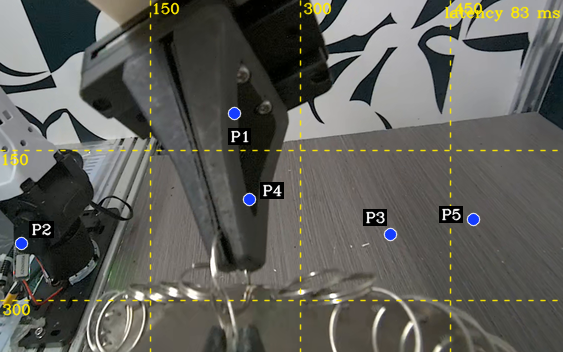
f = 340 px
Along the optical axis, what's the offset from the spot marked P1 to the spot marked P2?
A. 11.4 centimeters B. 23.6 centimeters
B
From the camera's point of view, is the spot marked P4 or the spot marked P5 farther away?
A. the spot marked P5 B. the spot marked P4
A
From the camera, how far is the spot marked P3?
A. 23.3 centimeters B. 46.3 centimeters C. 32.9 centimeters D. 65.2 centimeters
B
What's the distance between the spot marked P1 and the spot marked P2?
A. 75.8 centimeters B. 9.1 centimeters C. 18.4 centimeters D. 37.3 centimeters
D
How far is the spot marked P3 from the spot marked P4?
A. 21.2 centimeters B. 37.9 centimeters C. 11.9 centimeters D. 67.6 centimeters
B
